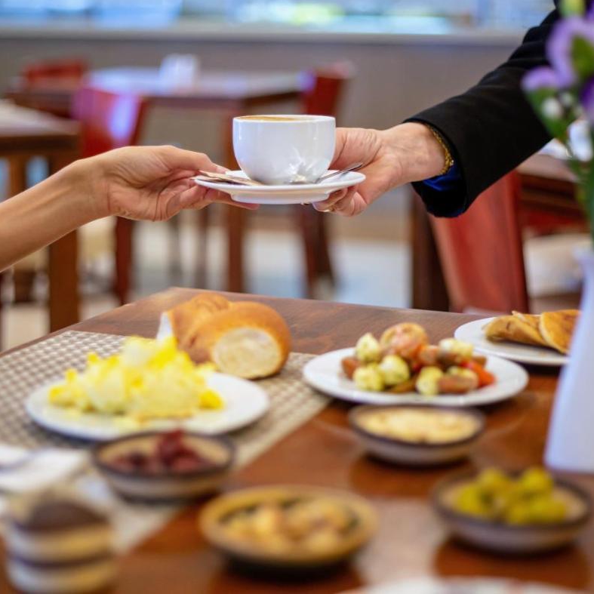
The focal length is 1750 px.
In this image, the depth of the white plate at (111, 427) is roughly 145cm.
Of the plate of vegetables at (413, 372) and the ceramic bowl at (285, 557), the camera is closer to the ceramic bowl.
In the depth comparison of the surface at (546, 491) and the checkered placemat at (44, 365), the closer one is the surface at (546, 491).
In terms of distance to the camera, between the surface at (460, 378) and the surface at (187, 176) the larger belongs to the surface at (187, 176).
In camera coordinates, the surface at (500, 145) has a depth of 201cm.
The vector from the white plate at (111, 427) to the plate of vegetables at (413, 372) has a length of 30cm.
